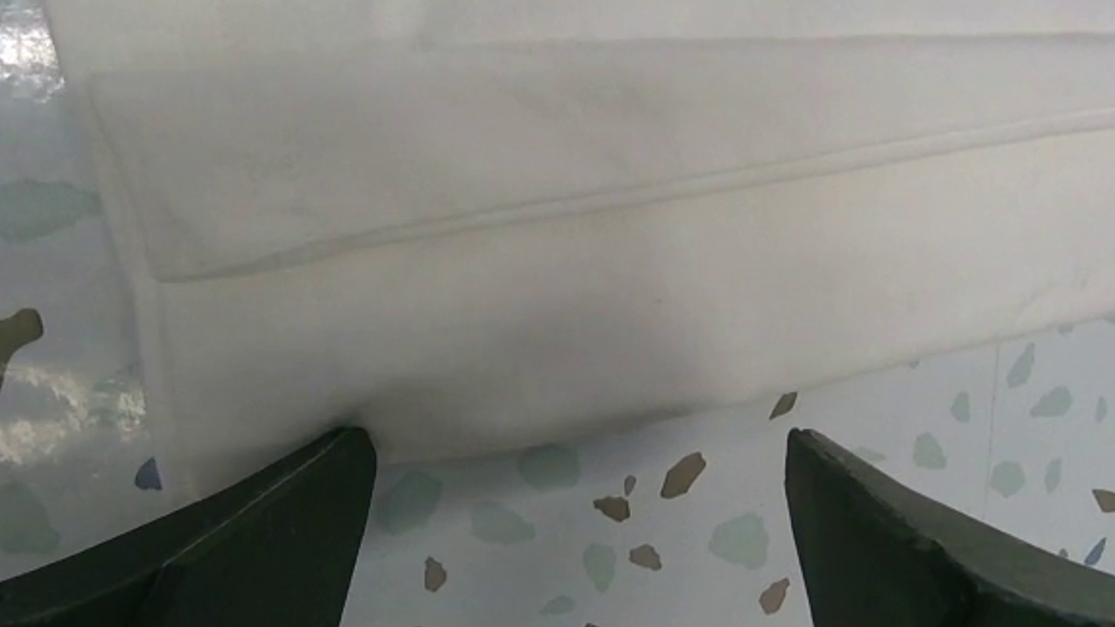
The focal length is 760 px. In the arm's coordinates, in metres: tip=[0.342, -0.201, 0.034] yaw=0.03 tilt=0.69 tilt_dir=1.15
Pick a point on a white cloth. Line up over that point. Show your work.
White cloth: pixel (520, 148)
Spot straight below the gripper: (544, 407)
Offset right in the picture ≈ -0.004 m
Offset up in the picture ≈ 0.057 m
Picture right, in the arm's axes = (cos(yaw), sin(yaw)) = (cos(0.03), sin(0.03)) = (1.000, 0.030)
Picture up, in the arm's axes = (-sin(yaw), cos(yaw)) = (-0.030, 1.000)
Move = offset right × picture right + offset up × picture up = -0.004 × (1.000, 0.030) + 0.057 × (-0.030, 1.000) = (-0.006, 0.057) m
Target = tip + move = (0.342, -0.201) + (-0.006, 0.057) = (0.336, -0.144) m
Length of the move = √((-0.006)² + 0.057²) = 0.057 m
Lined up before moving (within 0.02 m)? 0.057 ≥ 0.02, so no
